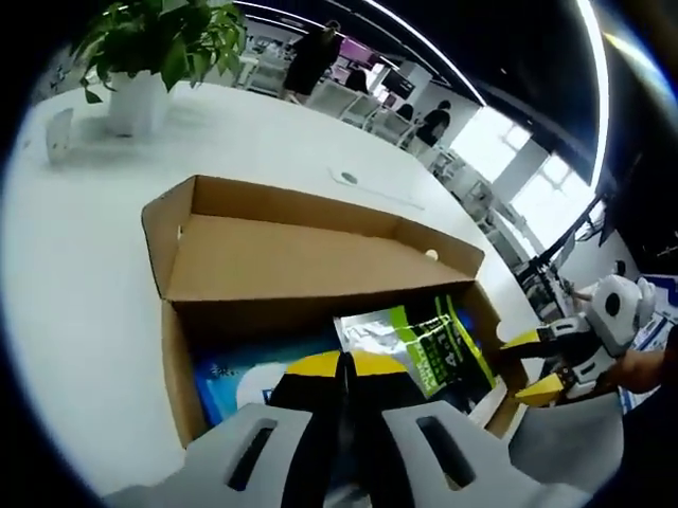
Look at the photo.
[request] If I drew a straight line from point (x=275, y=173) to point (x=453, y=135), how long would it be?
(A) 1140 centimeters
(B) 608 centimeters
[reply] B
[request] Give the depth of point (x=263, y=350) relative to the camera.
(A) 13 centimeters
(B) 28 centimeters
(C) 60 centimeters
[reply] A
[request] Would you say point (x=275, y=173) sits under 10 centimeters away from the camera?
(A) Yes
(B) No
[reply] B
